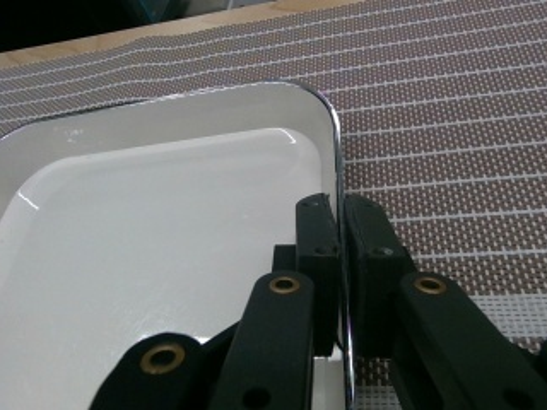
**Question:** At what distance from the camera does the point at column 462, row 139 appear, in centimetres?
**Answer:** 12.4 centimetres.

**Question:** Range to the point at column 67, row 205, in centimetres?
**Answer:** 15.7 centimetres.

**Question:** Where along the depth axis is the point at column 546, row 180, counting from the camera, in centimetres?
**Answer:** 10.8 centimetres.

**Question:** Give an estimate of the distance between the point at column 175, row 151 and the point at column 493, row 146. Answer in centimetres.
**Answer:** 12.2 centimetres.

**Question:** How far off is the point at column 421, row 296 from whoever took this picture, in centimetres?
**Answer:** 6.3 centimetres.

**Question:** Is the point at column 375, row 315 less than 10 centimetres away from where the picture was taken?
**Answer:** Yes.

